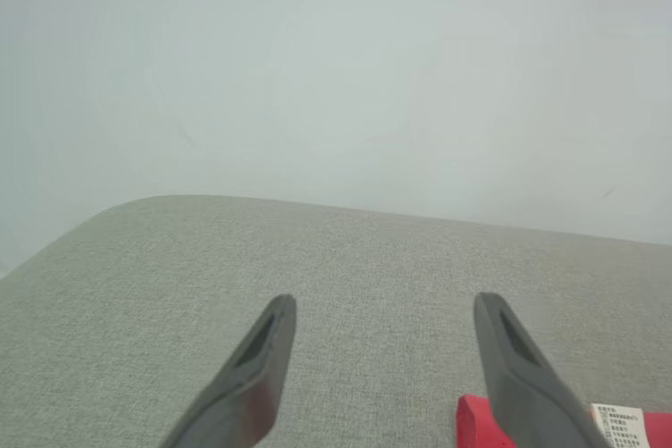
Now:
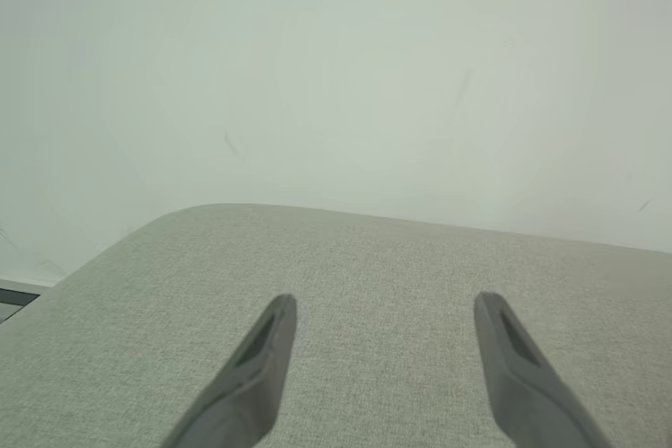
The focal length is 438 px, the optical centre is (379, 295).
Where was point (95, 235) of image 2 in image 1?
[39, 229]
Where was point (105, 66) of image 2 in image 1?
[40, 46]
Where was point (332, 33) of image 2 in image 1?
[285, 12]
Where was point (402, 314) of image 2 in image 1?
[359, 316]
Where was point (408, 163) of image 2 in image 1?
[370, 151]
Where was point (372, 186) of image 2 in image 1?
[333, 174]
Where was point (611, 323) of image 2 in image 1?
[574, 320]
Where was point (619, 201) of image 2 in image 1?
[583, 188]
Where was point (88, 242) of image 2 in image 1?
[31, 237]
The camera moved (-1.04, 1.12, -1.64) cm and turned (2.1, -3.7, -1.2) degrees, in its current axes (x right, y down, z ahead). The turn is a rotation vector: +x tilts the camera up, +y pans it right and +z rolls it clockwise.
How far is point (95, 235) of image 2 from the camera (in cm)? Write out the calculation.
Same point in image 1: (39, 229)
Lens distortion: too large to triangulate
Depth: about 73.4 cm
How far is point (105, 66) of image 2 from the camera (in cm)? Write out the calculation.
Same point in image 1: (40, 46)
Lens distortion: too large to triangulate
Depth: about 59.6 cm
